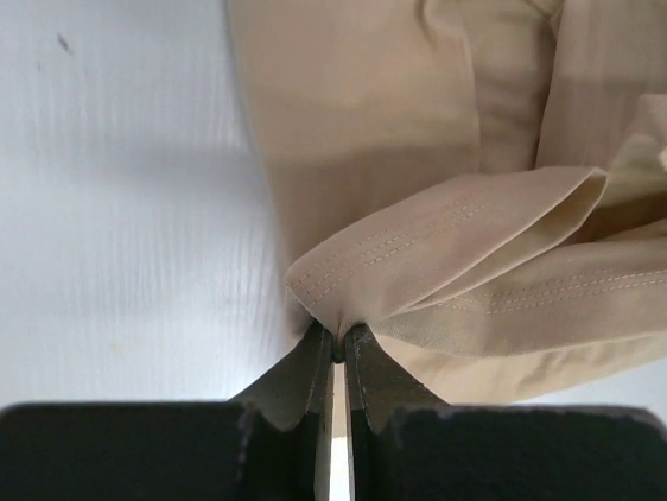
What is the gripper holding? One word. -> Fabric
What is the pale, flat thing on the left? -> It is a white surface, like a tabletop.
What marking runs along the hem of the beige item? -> Two parallel rows of stitching
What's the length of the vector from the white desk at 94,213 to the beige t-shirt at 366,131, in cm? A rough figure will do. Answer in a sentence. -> The white desk at 94,213 and the beige t-shirt at 366,131 sit about 12 cm from each other.
